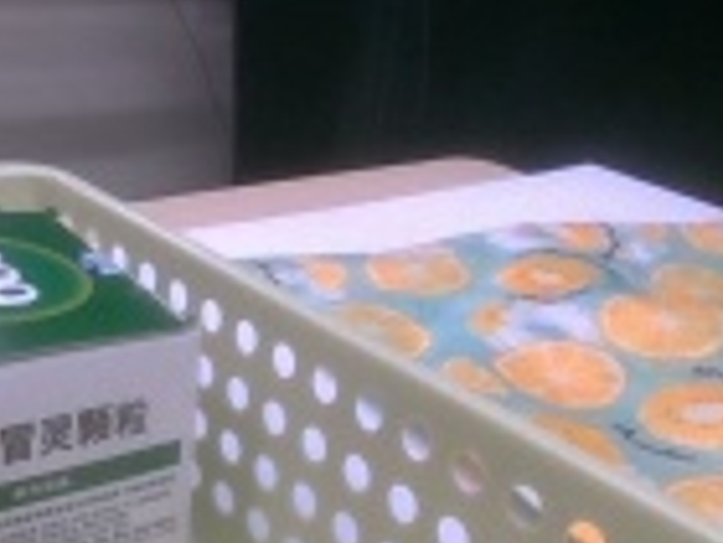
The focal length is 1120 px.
**Question:** What's the z-distance of the surface at column 379, row 80 from the camera in millimetres? Answer in JSON.
**Answer:** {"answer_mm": 1596}

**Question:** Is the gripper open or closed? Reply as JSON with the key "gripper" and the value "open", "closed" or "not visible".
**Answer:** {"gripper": "not visible"}

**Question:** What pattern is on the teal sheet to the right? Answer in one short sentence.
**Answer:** It is printed with orange slices.

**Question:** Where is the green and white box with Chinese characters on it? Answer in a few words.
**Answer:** In the perforated basket

**Question:** Tell which is farther away: the surface at column 43, row 178 or the surface at column 426, row 468. Answer in JSON.
**Answer:** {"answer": "surface at column 43, row 178"}

